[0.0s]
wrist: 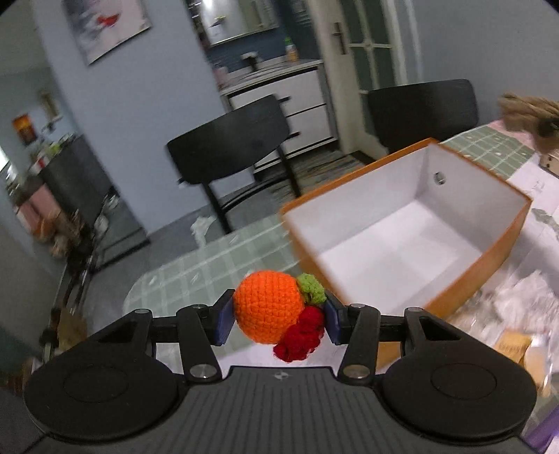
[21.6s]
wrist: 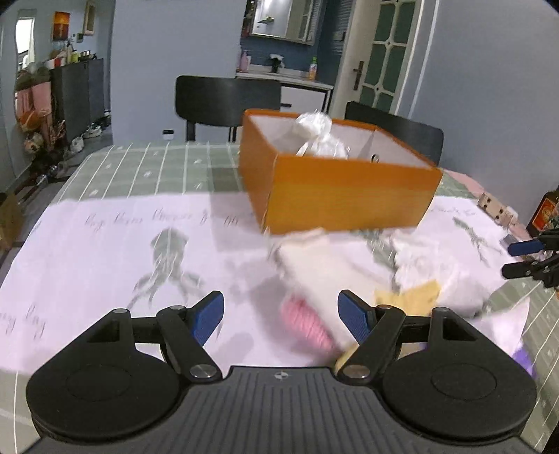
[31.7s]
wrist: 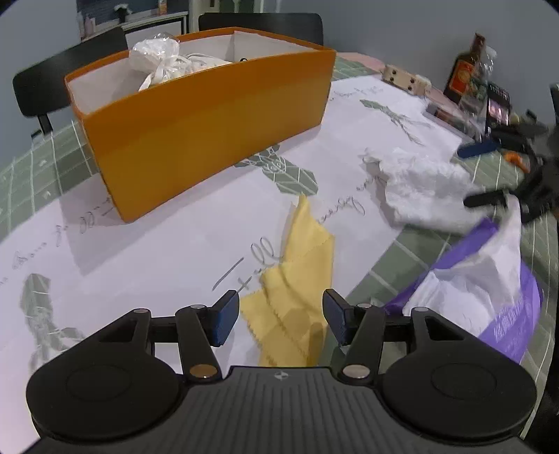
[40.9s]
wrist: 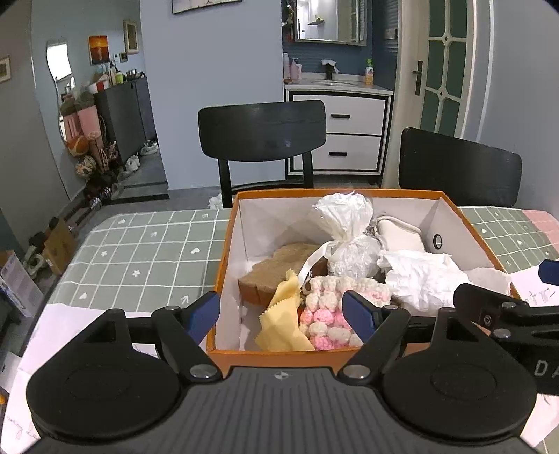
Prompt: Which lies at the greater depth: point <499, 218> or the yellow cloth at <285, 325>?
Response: Point <499, 218>.

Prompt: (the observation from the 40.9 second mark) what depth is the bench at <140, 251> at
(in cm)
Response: Around 41.0 centimetres.

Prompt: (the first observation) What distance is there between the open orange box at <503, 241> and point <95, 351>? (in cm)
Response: Around 35.2 centimetres.

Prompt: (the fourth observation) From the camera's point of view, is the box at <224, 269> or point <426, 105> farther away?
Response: Point <426, 105>.

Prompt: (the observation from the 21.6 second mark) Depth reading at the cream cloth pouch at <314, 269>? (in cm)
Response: Around 23.8 centimetres.

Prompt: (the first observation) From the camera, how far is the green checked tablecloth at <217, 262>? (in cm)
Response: Around 46.8 centimetres.

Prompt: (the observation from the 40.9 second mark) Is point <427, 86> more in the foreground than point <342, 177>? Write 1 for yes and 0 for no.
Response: 1

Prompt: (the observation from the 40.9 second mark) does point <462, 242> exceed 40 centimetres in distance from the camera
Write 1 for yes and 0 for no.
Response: 0

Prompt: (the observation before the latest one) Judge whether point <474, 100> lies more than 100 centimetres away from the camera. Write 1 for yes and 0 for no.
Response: 0

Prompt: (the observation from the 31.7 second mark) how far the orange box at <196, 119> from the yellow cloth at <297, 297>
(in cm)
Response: Around 16.8 centimetres.

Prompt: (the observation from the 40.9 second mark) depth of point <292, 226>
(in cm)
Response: Around 35.5 centimetres.

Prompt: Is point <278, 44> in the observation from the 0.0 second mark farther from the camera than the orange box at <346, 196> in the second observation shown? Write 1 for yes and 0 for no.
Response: 1

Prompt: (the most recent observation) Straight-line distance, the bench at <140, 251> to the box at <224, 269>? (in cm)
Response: Around 26.3 centimetres.

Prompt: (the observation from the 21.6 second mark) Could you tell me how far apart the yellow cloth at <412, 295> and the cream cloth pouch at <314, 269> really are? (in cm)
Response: Around 12.4 centimetres.

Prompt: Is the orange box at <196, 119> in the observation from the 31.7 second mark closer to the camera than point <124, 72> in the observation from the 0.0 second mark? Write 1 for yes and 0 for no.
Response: 1

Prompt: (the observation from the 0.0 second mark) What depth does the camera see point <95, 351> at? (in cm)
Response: Around 5.7 centimetres.

